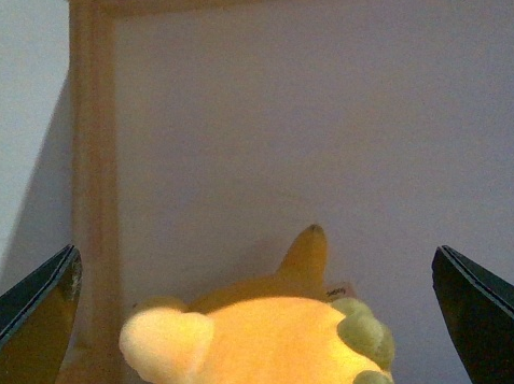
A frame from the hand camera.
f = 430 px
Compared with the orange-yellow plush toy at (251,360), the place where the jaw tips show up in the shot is higher.
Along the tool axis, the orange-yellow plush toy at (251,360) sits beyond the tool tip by 2.0 inches.
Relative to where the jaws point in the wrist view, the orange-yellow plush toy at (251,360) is 4.3 inches down.
